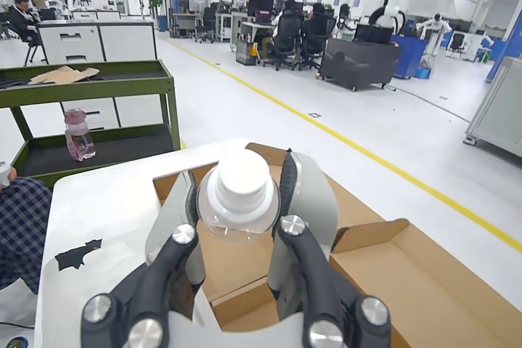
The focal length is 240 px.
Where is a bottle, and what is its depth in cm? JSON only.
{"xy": [79, 137], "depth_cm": 99.6}
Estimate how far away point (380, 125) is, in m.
2.428
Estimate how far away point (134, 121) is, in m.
2.015
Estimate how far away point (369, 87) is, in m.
3.496
